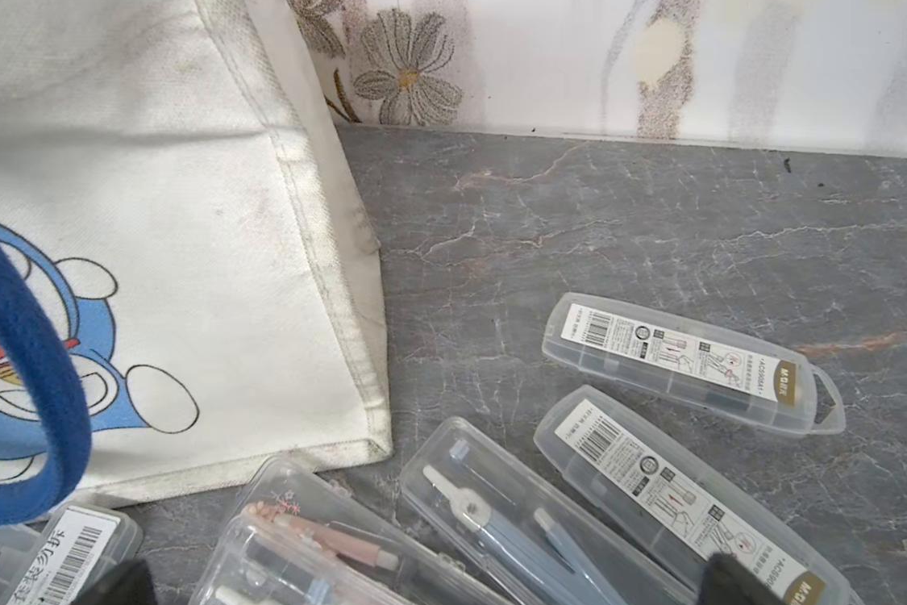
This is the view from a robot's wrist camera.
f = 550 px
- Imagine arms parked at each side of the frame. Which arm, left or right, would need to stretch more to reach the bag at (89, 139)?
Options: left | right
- right
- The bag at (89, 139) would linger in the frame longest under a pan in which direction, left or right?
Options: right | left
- left
